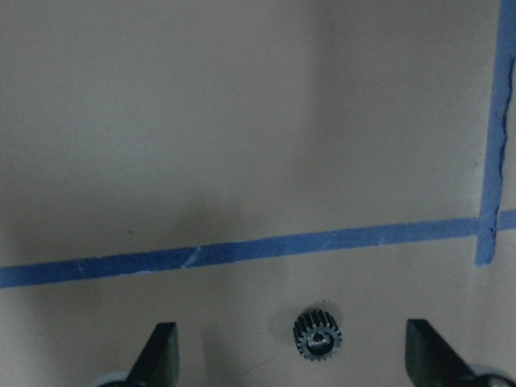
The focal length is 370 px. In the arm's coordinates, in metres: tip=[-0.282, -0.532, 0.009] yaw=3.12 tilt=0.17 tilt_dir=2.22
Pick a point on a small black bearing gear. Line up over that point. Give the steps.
Small black bearing gear: pixel (318, 336)
Where the gripper would land: (282, 306)
Gap right in the image ≈ 0.016 m
Gap up in the image ≈ -0.015 m
Image right, in the arm's axes = (cos(yaw), sin(yaw)) = (cos(3.12), sin(3.12)) = (-1.000, 0.022)
Image up, in the arm's axes = (-sin(yaw), cos(yaw)) = (-0.022, -1.000)
Move = gap right × image right + gap up × image up = 0.016 × (-1.000, 0.022) + (-0.015) × (-0.022, -1.000) = (-0.016, 0.015) m
Target = tip + move = (-0.282, -0.532) + (-0.016, 0.015) = (-0.298, -0.517) m
Length of the move = √((-0.016)² + 0.015²) = 0.022 m
Lined up to begin with (within 0.02 m)? 0.022 ≥ 0.02, so no
